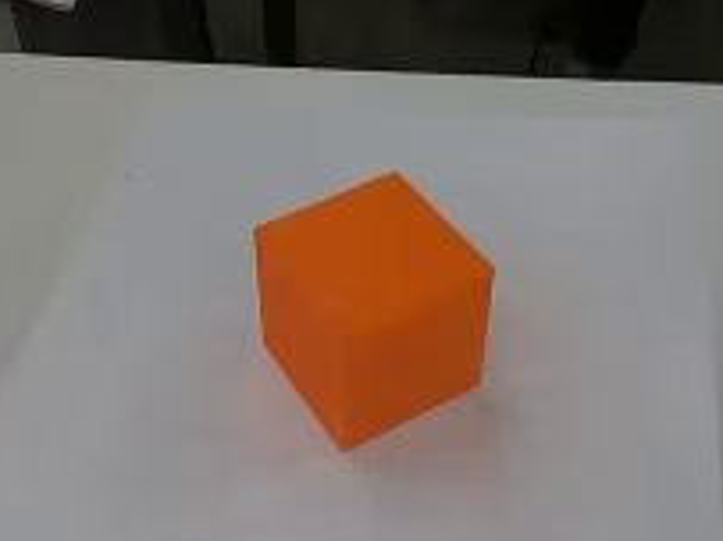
(1) Estimate depth: the spot at (432, 503). Report lengths in m.
Solution: Roughly 0.30 m from the viewpoint.
(2) Would the cube at pixel (372, 304) be more than 0.12 m from the camera in this shot? True or false?
Solution: True.
(3) Which has the larger depth value, the spot at (539, 83) or the spot at (115, 503)?
Solution: The spot at (539, 83) is farther.
(4) Is it the case that the spot at (5, 137) lies farther from the camera than the spot at (575, 446)? True or false?
Solution: True.
(5) Range to the spot at (176, 532) in m?
Solution: Around 0.29 m.
(6) I want to know how far the cube at pixel (372, 304) is from the spot at (439, 371). Report lengths in m.
Solution: About 0.04 m.
(7) Range to the spot at (439, 371) in m?
Solution: It's 0.31 m away.
